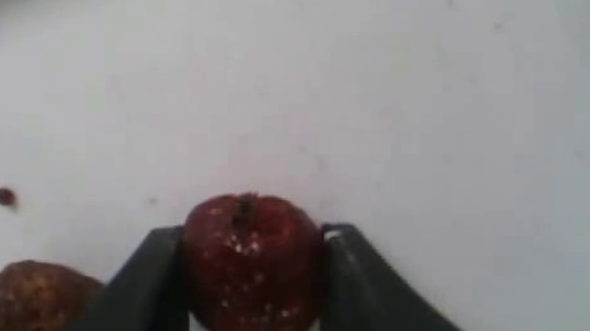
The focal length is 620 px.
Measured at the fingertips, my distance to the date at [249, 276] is 0.016 m.
